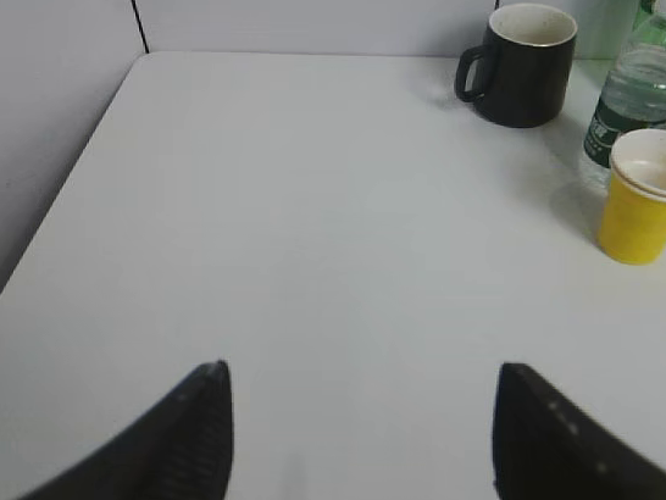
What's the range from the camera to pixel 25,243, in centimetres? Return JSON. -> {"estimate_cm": 56.5}
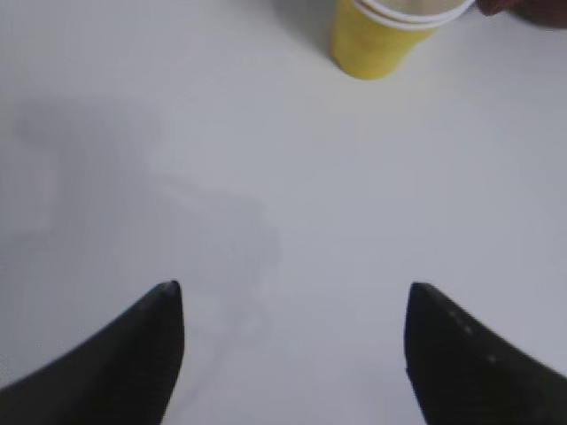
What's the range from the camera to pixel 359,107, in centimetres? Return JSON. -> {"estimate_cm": 26.5}
